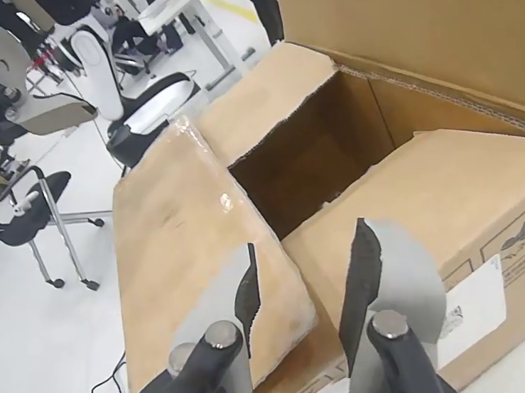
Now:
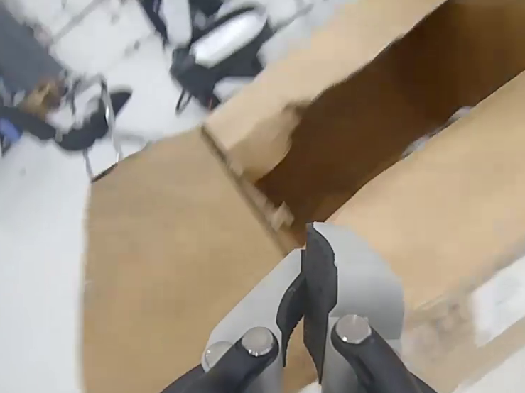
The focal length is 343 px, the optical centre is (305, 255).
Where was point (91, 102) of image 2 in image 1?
[31, 190]
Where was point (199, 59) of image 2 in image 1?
[134, 128]
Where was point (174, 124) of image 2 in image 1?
hidden
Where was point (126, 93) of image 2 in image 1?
[64, 175]
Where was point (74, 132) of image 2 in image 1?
[17, 219]
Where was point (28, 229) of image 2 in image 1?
out of view
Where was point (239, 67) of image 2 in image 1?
hidden
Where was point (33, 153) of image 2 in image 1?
out of view
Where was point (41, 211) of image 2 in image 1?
out of view
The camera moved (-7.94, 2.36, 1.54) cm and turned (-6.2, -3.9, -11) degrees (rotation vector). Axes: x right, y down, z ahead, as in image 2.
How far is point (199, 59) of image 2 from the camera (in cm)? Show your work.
Match in image 1: (134, 128)
Lens distortion: too large to triangulate
Estimated depth ~ 192.5 cm
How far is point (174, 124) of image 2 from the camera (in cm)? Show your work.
Match in image 1: hidden, so can't triangulate
Estimated depth ~ 233.0 cm
